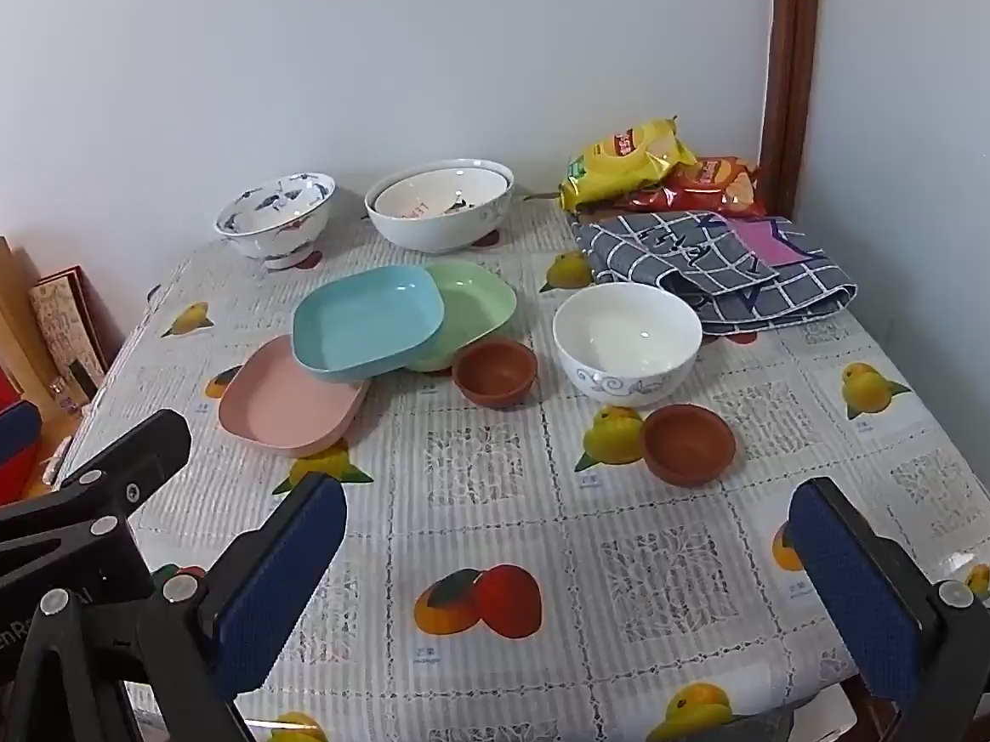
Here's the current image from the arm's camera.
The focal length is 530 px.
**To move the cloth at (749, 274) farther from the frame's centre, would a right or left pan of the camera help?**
Left

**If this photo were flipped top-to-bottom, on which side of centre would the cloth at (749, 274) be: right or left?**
Right

